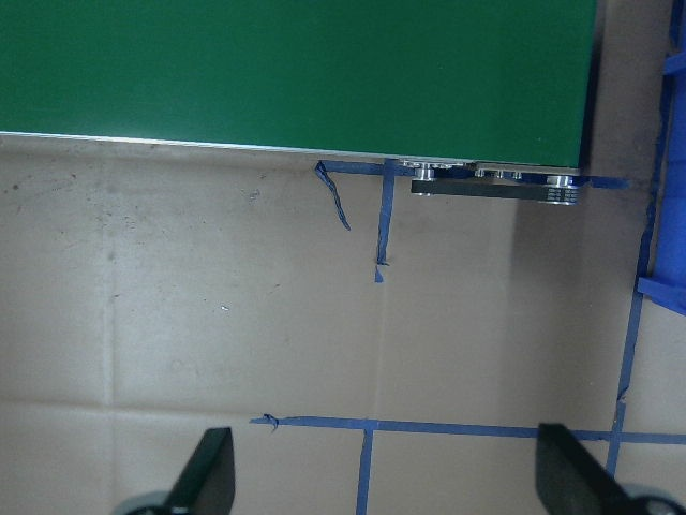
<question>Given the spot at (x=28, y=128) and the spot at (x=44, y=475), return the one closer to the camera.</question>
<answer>the spot at (x=28, y=128)</answer>
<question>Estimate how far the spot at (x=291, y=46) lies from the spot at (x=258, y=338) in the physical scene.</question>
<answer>around 0.253 m</answer>
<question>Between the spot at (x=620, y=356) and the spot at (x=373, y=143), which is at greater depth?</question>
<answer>the spot at (x=620, y=356)</answer>
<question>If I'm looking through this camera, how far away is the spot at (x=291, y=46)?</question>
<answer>around 0.362 m</answer>
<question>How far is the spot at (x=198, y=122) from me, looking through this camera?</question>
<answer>around 0.367 m</answer>
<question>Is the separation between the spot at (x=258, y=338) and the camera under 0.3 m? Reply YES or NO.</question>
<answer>NO</answer>
